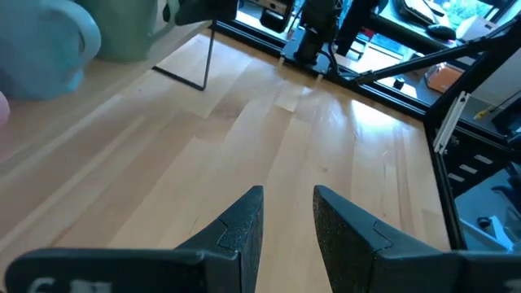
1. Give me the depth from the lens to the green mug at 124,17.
10 in
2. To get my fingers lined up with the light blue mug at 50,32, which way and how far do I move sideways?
left: 6 in
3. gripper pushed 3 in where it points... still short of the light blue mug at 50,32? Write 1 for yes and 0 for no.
1
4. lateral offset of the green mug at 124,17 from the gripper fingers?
left: 6 in
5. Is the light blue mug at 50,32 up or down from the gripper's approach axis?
up
